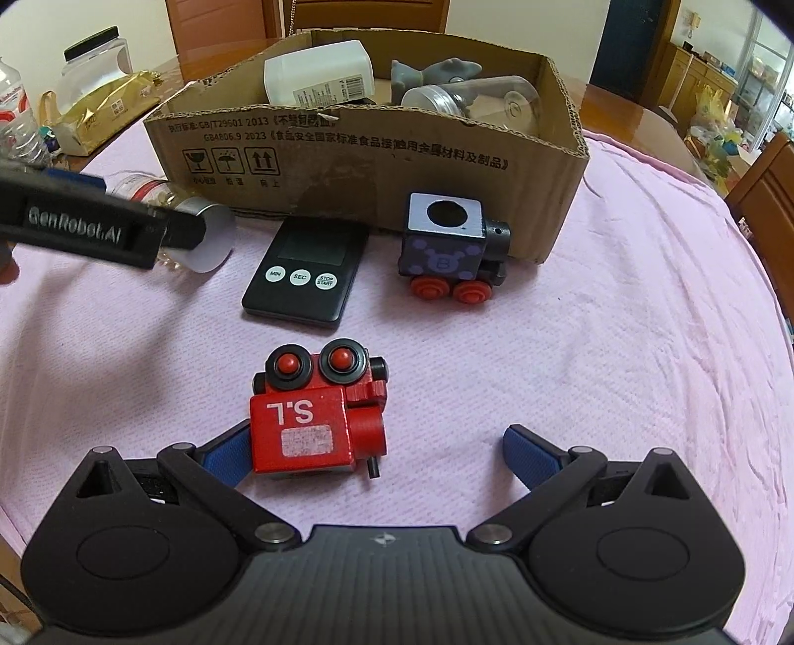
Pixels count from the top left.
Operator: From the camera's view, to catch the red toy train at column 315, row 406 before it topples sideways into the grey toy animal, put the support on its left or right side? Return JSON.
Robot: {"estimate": "right"}
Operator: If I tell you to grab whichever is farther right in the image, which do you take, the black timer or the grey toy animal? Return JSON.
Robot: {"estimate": "the grey toy animal"}
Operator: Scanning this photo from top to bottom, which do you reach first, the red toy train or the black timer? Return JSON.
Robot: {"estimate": "the black timer"}
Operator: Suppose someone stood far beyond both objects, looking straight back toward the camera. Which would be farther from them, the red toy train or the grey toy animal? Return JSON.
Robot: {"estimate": "the red toy train"}
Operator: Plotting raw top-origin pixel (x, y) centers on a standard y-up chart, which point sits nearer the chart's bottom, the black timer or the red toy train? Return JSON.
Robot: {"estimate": "the black timer"}
